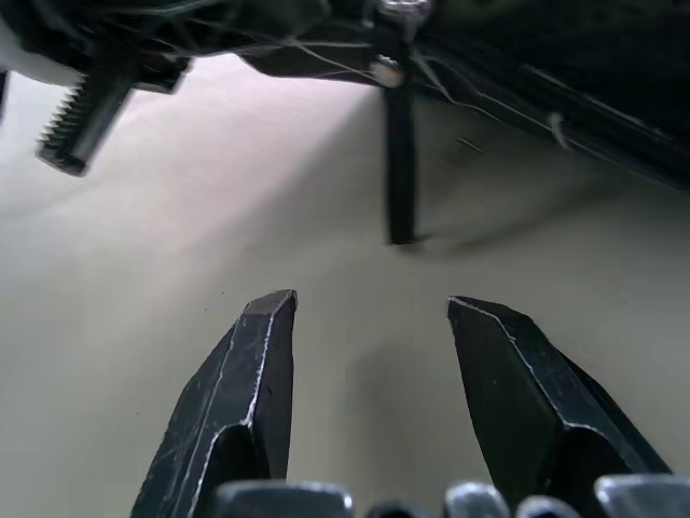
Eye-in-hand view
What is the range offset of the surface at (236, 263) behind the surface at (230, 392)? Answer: 83mm.
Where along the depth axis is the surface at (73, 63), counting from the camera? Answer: 112mm.
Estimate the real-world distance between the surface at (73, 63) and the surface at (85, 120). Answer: 18mm.
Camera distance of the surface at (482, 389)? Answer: 80mm.
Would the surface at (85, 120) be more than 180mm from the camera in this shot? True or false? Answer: False.
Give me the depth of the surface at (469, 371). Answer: 86mm.
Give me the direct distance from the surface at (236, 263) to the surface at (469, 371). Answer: 89mm.
